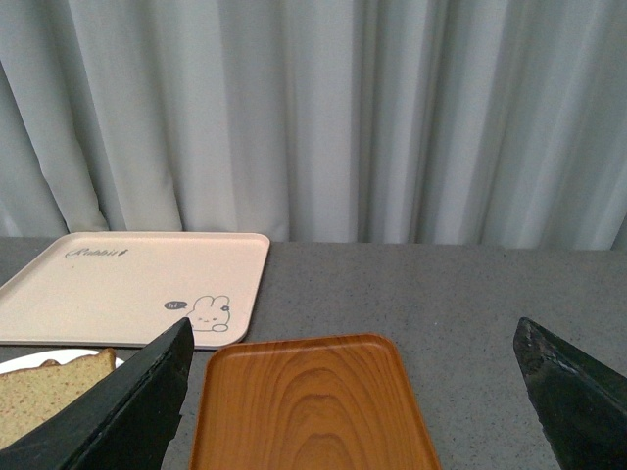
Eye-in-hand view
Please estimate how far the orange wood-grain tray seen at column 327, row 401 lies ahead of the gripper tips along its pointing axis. 0.187 metres
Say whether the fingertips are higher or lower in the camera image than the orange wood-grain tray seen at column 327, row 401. higher
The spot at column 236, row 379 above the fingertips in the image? no
